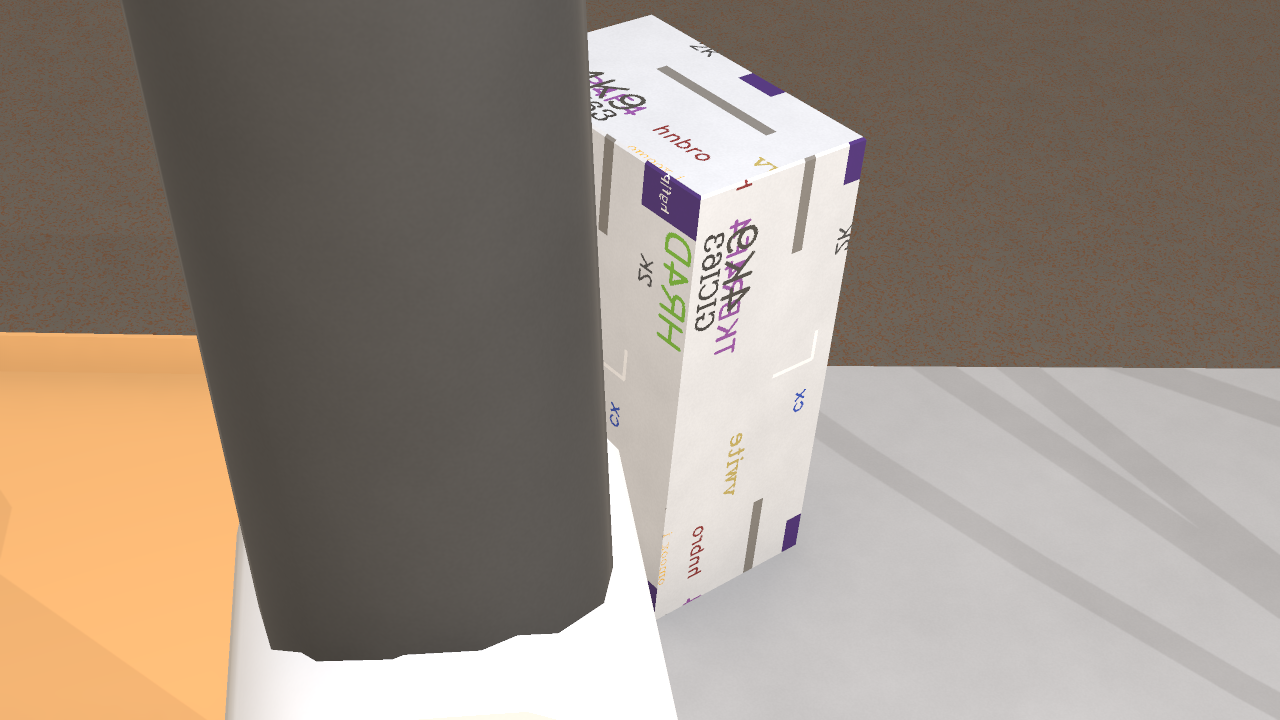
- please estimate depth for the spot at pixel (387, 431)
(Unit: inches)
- Approx. 10.5 inches.
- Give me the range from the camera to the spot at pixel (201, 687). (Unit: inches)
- Approx. 20.6 inches.
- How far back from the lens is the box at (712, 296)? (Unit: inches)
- Approx. 19.5 inches.
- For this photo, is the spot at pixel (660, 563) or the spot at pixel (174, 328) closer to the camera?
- The spot at pixel (660, 563).
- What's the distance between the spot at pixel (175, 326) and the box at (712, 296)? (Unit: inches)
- Approx. 67.5 inches.
